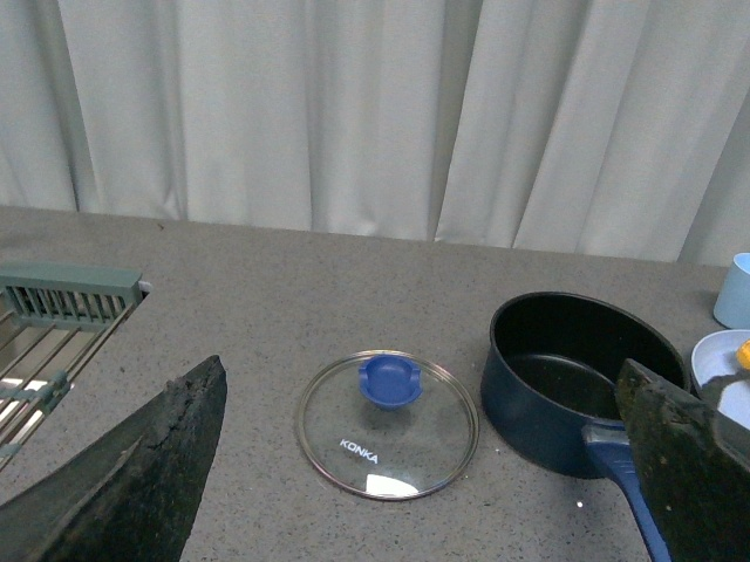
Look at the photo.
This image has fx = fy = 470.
Do you know how wide the lid is?
(A) 8.7 centimeters (B) 32.3 centimeters (C) 16.8 centimeters
(C) 16.8 centimeters
If I'm looking through this camera, how far away is the pot?
(A) 15.4 centimeters (B) 50.2 centimeters (C) 27.8 centimeters (D) 90.6 centimeters
(B) 50.2 centimeters
